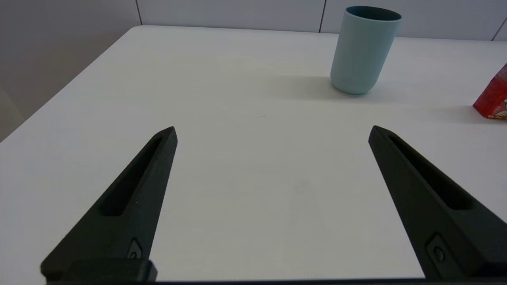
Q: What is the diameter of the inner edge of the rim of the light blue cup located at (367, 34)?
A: 7 cm.
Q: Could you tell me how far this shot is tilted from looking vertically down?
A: 49 degrees.
